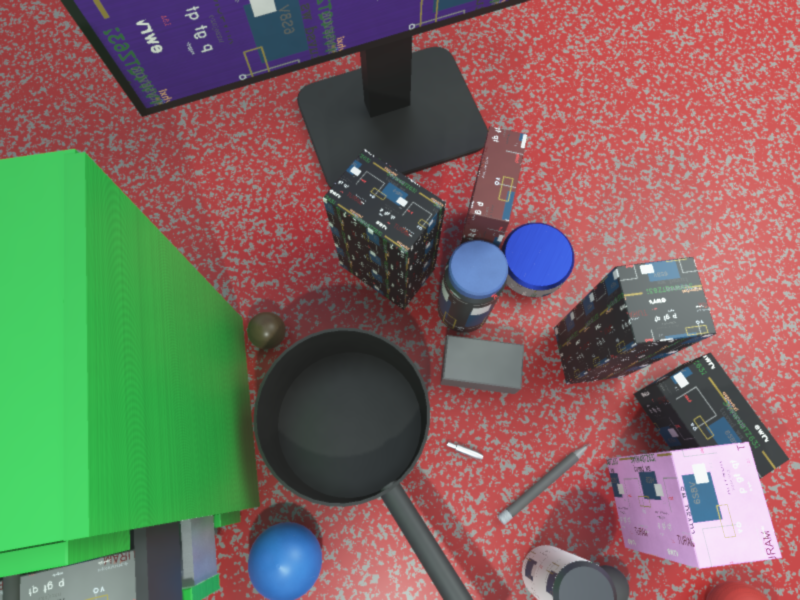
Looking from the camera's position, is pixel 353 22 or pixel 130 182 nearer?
pixel 353 22

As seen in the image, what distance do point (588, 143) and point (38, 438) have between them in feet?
2.257

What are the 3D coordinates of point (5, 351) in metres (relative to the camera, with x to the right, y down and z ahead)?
(-0.207, 0.027, 0.306)

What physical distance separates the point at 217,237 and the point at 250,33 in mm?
256

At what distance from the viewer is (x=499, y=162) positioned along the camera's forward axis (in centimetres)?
54.2

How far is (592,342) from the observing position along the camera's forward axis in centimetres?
56.3

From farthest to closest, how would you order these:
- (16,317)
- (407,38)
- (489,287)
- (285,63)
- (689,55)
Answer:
(689,55) → (407,38) → (285,63) → (489,287) → (16,317)

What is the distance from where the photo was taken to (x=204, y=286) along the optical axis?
0.546 metres

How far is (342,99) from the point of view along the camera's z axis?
76.5 cm

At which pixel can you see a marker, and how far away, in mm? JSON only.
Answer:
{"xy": [541, 485], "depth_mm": 619}

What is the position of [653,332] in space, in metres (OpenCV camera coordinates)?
(0.205, 0.026, 0.471)

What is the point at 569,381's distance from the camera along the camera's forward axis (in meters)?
0.649

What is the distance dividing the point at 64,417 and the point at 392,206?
1.060 ft

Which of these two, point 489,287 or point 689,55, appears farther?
point 689,55

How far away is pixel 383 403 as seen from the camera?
65.2 centimetres

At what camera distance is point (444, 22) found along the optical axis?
2.059ft

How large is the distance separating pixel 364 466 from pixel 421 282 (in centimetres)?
21.6

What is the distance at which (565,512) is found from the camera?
622 mm
